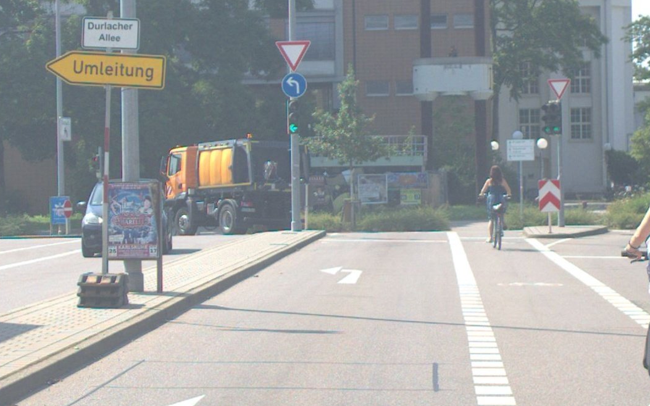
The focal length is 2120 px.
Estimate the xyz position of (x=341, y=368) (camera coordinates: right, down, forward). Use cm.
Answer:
(12, 128, 1638)

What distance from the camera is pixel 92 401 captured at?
14.1 meters

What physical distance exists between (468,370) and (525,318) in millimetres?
6584

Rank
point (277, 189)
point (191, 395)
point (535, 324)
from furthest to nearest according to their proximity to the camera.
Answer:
point (277, 189) > point (535, 324) > point (191, 395)

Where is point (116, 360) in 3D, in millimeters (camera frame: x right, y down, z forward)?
(-1681, 1260, 17017)

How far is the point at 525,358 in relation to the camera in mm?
17633

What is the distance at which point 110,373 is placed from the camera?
1590 centimetres

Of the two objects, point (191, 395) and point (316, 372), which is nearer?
point (191, 395)

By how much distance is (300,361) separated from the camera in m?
17.2

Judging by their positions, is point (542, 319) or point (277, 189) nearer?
point (542, 319)

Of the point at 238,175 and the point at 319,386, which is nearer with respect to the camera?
the point at 319,386

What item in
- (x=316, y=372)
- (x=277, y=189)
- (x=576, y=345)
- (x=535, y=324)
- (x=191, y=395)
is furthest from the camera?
(x=277, y=189)

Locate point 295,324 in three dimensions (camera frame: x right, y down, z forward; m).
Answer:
(-0.30, 1.22, 21.26)

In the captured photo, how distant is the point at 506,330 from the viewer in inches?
822

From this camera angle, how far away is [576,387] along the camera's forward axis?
15222 millimetres

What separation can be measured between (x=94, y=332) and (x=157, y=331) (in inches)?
54.2

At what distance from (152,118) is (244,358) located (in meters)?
7.27

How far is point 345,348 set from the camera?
60.8 feet

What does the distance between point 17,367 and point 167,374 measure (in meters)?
1.43

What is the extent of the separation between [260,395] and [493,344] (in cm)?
517

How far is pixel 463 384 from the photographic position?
15140 mm

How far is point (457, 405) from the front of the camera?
1399cm

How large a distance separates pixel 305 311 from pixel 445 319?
164 centimetres
